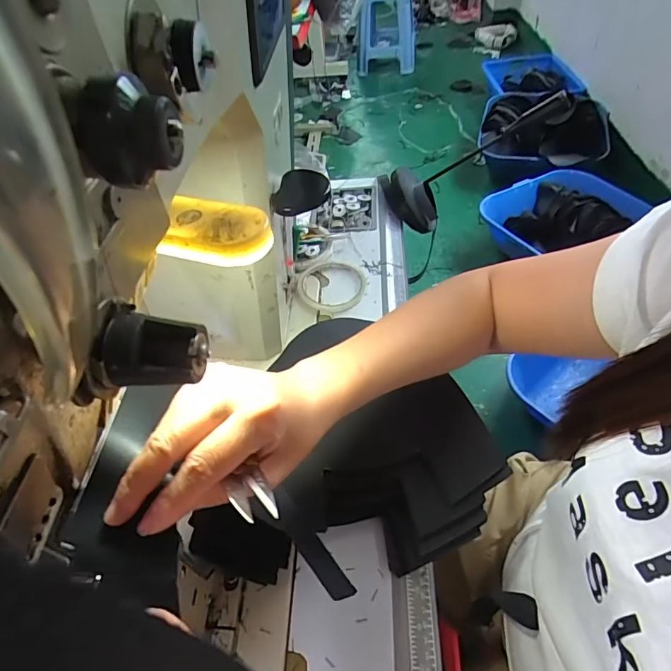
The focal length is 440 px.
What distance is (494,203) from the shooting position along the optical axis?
1.635 metres

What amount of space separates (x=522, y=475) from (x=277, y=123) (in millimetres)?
460

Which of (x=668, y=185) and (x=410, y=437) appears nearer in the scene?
(x=410, y=437)

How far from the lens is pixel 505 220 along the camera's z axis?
5.385 ft

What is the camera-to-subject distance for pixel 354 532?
1.254 feet

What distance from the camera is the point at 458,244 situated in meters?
1.783

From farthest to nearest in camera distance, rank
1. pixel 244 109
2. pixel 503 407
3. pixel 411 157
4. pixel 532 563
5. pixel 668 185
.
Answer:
pixel 411 157 > pixel 668 185 > pixel 503 407 > pixel 532 563 > pixel 244 109

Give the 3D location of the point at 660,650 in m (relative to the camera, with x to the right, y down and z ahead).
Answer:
(0.145, 0.141, 0.196)

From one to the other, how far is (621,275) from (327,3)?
1.670m

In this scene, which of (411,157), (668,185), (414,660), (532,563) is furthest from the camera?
(411,157)

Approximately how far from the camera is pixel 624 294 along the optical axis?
11.14 inches

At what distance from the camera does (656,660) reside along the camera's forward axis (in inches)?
7.72

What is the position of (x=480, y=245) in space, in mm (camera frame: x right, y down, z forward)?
(599, -371, 1804)

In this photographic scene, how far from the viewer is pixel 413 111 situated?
2.551 m

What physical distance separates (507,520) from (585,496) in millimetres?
263

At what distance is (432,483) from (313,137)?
8.003 ft

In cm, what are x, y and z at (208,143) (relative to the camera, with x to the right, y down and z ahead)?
(-8.5, -12.8, 29.2)

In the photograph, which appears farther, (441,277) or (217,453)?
(441,277)

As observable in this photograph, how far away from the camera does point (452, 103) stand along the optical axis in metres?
2.364

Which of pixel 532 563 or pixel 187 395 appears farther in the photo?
pixel 532 563

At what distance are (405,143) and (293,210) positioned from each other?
227.5 centimetres

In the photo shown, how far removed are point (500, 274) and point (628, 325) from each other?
0.122 metres

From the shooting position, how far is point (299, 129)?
8.269 feet
